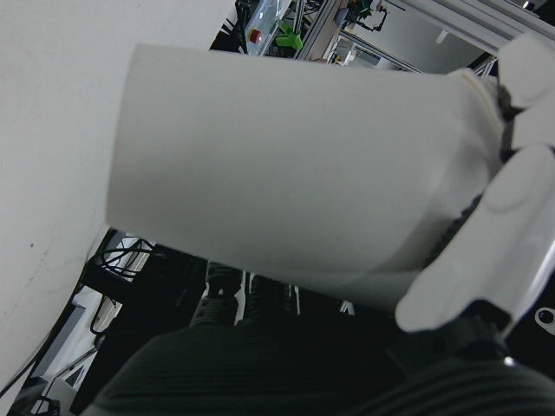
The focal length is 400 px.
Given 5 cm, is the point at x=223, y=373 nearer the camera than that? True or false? false
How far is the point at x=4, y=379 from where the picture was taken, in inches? I'd estimate 17.9 in.
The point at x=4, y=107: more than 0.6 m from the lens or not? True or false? false
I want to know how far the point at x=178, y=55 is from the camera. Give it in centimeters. Maybe 10.9 cm.
